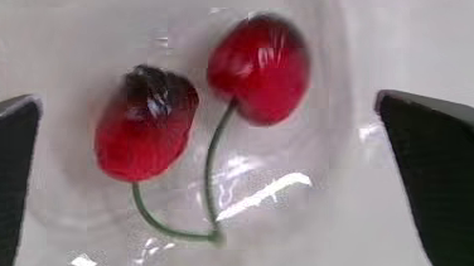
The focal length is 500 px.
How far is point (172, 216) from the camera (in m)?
0.151
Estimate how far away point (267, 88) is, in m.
0.140
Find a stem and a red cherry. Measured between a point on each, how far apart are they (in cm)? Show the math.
Stem: pixel (213, 237), depth ≈ 15.6 cm
Red cherry: pixel (259, 68), depth ≈ 13.7 cm
Offset across the image ≈ 5.5 cm
Depth offset = 15.6 − 13.7 = 1.9 cm
Total distance = √(offset across the image² + depth offset²) = √(5.5² + 1.9²) = 5.8 cm
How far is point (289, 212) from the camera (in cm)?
16.2
